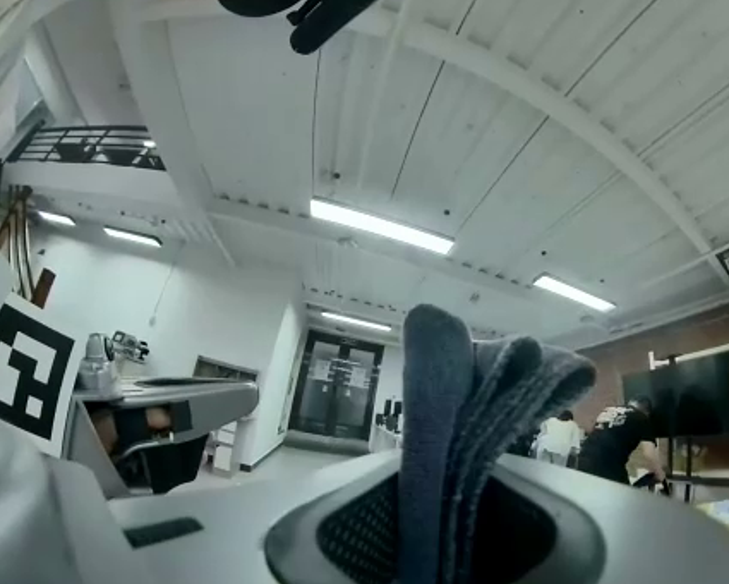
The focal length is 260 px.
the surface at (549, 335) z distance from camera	4.25 m
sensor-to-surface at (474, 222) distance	2.32 m
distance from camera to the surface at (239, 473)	2.82 m
